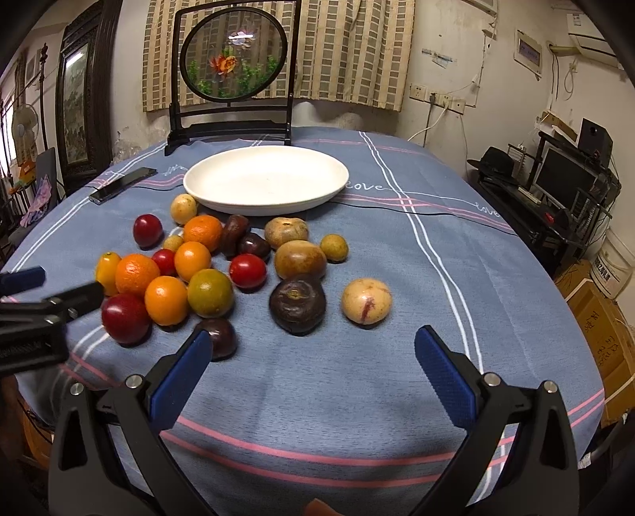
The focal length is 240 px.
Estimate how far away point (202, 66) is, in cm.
45.3
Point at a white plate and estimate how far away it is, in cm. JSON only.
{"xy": [263, 180], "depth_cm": 37.9}
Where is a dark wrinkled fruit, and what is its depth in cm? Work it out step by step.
Location: (298, 300)
Edges: (288, 278), (309, 332)
Span in the image = √((309 − 288)² + (332 − 278)²) = 58 px
Real span ≈ 4.4 cm
Distance = focal length × real span ÷ span in the image = 240 × 4.4 ÷ 58 = 18.2 cm
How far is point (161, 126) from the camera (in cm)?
110.9
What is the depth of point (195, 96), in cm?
100.1
